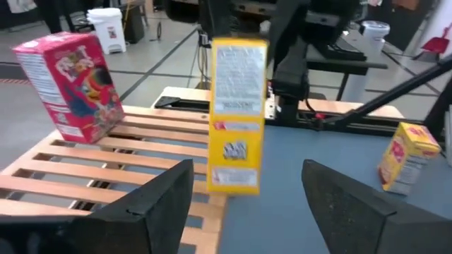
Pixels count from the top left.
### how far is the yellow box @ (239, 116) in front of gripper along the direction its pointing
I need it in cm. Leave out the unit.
7.0

